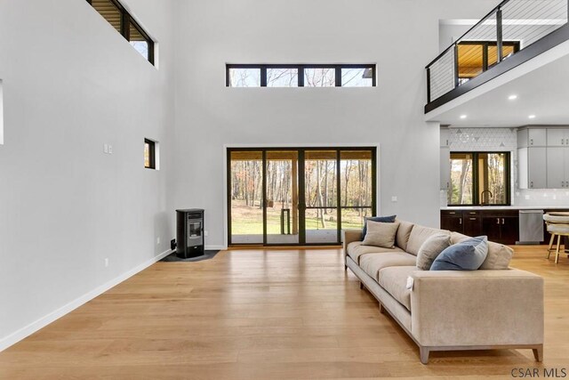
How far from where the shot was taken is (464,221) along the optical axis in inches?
273

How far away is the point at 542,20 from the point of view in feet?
23.1

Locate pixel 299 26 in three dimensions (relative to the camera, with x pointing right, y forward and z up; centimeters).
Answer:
(34, 689, 377)

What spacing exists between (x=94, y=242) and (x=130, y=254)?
3.26 feet

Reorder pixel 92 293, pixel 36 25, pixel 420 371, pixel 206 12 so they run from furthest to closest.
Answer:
pixel 206 12, pixel 92 293, pixel 36 25, pixel 420 371

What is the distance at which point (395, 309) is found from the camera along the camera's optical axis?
272 cm

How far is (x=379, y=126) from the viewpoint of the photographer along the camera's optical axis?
6.95 metres

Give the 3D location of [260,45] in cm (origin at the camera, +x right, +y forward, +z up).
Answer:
(-56, 688, 331)

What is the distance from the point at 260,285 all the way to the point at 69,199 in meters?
2.56

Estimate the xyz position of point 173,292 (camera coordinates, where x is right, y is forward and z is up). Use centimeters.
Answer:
(-147, 398, -136)

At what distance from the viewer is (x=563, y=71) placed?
4.05 meters

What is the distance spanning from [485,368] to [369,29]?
271 inches

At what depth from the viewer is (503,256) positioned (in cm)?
243

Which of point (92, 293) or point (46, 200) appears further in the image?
point (92, 293)

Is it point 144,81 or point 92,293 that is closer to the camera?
point 92,293

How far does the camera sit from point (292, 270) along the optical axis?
16.2 feet

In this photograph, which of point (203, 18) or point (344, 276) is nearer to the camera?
point (344, 276)

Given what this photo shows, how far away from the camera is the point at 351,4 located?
6.89 meters

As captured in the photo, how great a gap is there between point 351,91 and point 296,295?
498 centimetres

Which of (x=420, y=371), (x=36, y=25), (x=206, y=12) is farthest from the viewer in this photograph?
(x=206, y=12)

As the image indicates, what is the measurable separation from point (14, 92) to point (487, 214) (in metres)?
8.40

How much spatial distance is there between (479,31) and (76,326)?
943cm

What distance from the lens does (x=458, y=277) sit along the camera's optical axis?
2.28 meters
